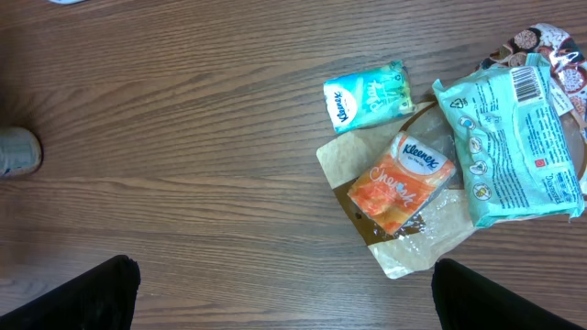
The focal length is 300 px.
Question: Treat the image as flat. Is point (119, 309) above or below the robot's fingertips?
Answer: Point (119, 309) appears below the robot's fingertips in the image.

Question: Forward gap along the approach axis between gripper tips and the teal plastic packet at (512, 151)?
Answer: Roughly 133 mm.

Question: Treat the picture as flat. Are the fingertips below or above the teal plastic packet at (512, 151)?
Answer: In the picture, the fingertips are below the teal plastic packet at (512, 151).

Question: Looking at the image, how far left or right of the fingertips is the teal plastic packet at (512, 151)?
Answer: 164 mm right, roughly.

